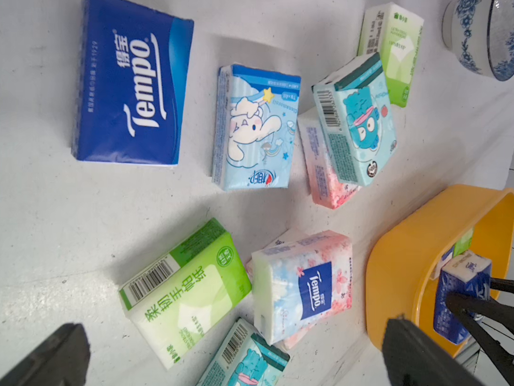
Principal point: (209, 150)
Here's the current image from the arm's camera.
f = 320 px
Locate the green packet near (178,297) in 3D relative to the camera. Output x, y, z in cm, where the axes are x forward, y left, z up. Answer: (18.7, 2.8, -7.9)
